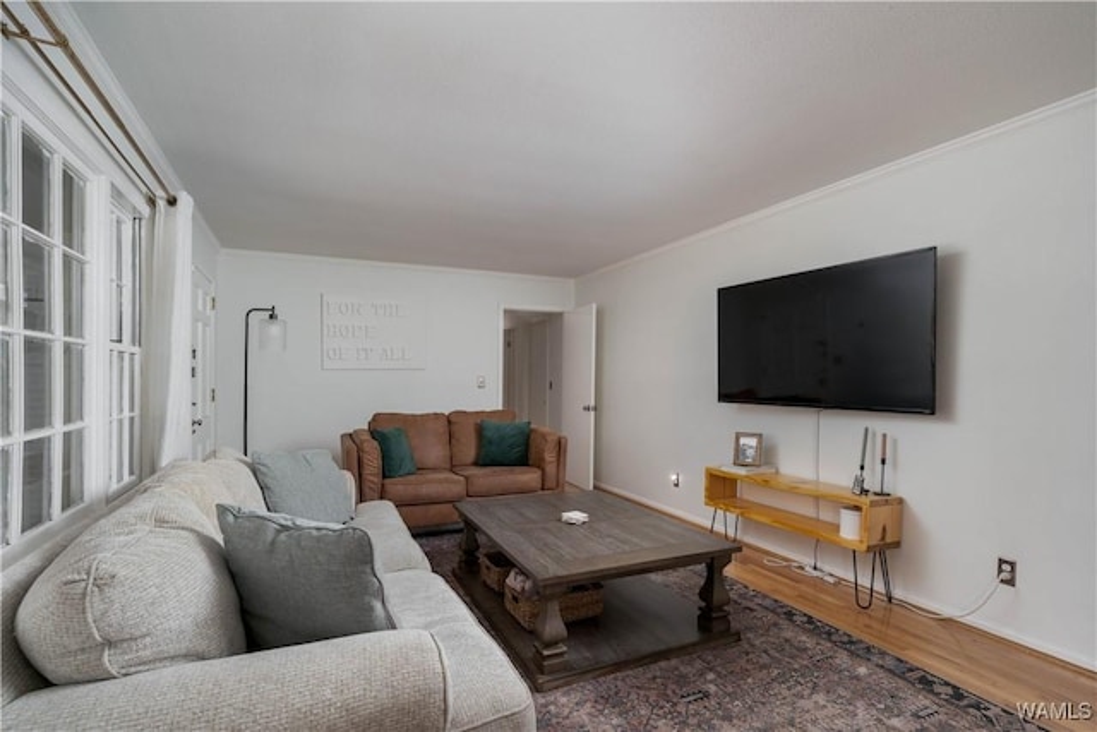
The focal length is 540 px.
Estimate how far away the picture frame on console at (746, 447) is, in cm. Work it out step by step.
Edge pixels: (748, 432), (748, 467)
True size ≈ 24.4 cm
Apparent size = 467 - 432 = 35 px
Depth = focal length · true size / apparent size = 540 · 24.4 / 35 = 376.5 cm
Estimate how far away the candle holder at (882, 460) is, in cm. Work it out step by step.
Edge pixels: (887, 434), (881, 496)
True size ≈ 34.6 cm
Apparent size = √((887 - 881)² + (496 - 434)²) = 62 px
Depth = focal length · true size / apparent size = 540 · 34.6 / 62 = 301.4 cm
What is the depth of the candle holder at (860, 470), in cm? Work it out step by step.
Edge pixels: (863, 428), (859, 495)
True size ≈ 37.4 cm
Apparent size = √((863 - 859)² + (495 - 428)²) = 67 px
Depth = focal length · true size / apparent size = 540 · 37.4 / 67 = 301.4 cm
